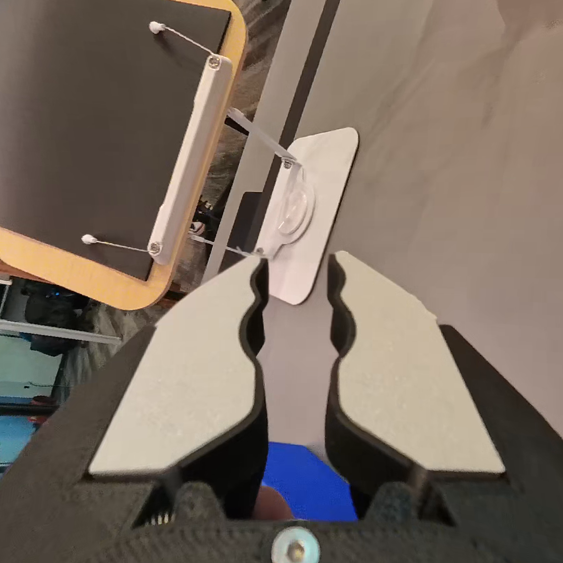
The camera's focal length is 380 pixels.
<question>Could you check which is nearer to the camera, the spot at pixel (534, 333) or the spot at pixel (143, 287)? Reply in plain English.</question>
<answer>Of the spot at pixel (143, 287) and the spot at pixel (534, 333), the one nearer the lens is the spot at pixel (534, 333).</answer>
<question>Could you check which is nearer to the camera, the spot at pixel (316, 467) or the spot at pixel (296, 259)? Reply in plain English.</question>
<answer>Of the spot at pixel (296, 259) and the spot at pixel (316, 467), the one nearer the lens is the spot at pixel (316, 467).</answer>
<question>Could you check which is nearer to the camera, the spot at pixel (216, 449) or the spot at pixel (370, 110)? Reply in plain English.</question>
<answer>Of the spot at pixel (370, 110) and the spot at pixel (216, 449), the one nearer the lens is the spot at pixel (216, 449).</answer>
